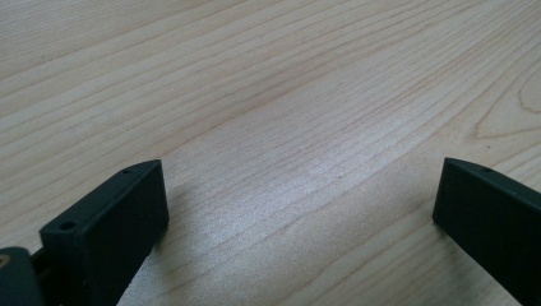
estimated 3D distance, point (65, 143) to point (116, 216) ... 87 millimetres
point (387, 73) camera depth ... 148 millimetres
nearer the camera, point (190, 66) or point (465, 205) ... point (465, 205)
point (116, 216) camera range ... 65 millimetres
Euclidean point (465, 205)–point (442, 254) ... 40 millimetres
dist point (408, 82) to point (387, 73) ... 12 millimetres
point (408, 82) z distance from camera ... 145 millimetres
